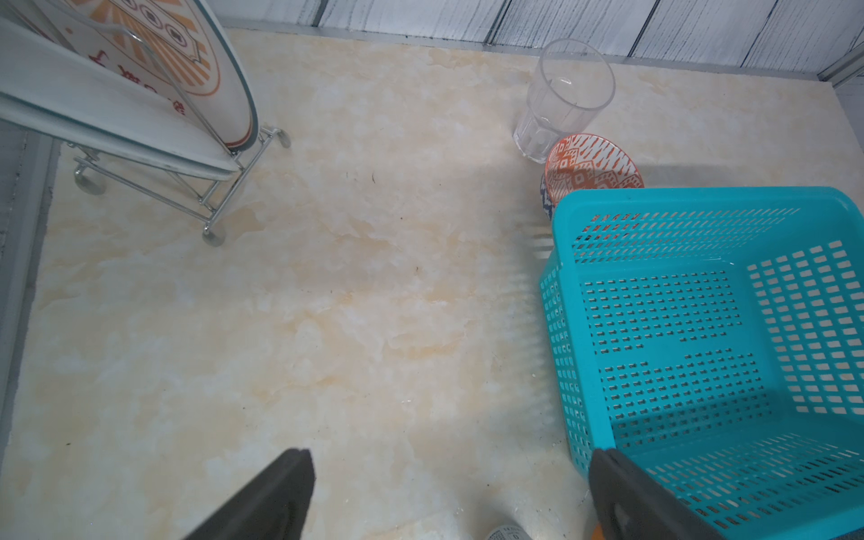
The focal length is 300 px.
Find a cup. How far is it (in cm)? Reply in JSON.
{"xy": [565, 117], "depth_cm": 30.3}
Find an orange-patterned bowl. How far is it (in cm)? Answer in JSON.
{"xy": [586, 164], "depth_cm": 33.8}
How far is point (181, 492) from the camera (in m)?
0.23
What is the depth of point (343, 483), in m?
0.25
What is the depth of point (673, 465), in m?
0.29
